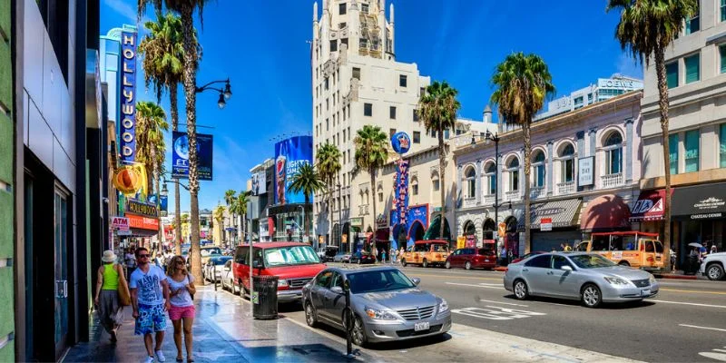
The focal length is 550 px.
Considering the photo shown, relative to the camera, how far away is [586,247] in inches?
1101

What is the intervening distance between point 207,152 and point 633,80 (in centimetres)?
6473

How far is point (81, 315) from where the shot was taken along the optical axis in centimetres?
1027

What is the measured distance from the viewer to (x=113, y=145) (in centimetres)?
2988

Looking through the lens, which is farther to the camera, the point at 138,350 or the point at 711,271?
the point at 711,271

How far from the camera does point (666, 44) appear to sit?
2759 cm

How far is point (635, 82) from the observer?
72750 mm

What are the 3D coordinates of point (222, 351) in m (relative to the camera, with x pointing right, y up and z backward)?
(-2.38, -2.89, -9.40)

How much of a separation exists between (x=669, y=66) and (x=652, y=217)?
28.8 feet

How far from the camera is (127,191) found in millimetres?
22641

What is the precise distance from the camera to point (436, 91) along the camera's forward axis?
154 feet

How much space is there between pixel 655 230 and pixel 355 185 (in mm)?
45534

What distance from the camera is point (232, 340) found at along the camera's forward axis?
10.5m

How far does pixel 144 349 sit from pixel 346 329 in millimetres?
3551

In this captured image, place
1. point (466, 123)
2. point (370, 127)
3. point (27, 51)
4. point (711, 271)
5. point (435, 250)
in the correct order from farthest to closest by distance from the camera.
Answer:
point (466, 123)
point (370, 127)
point (435, 250)
point (711, 271)
point (27, 51)

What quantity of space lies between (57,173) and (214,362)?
362cm

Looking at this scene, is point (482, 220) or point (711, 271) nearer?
point (711, 271)

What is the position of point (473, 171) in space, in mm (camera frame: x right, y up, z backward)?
(9590, 908, -48156)

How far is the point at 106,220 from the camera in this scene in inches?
734

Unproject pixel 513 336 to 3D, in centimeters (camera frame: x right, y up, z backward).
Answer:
(294, -303, -1085)

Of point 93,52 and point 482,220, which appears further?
point 482,220

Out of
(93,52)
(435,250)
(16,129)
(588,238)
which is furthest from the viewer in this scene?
(435,250)

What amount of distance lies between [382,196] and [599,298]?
50.8m
